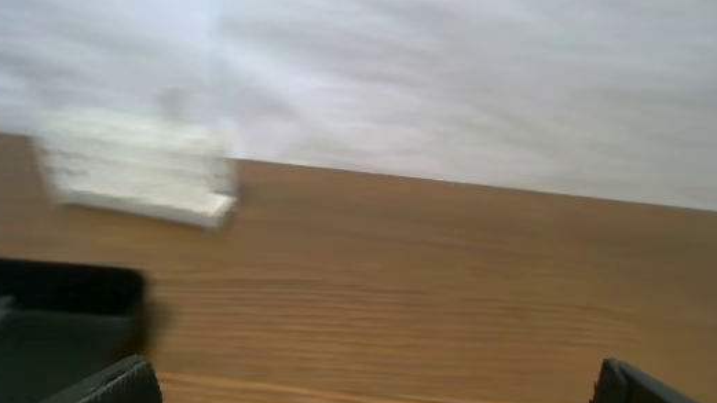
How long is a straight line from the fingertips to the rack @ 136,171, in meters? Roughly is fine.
approx. 0.43m
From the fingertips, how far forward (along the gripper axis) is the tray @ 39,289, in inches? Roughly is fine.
approx. 7in
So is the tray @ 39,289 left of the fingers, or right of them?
left
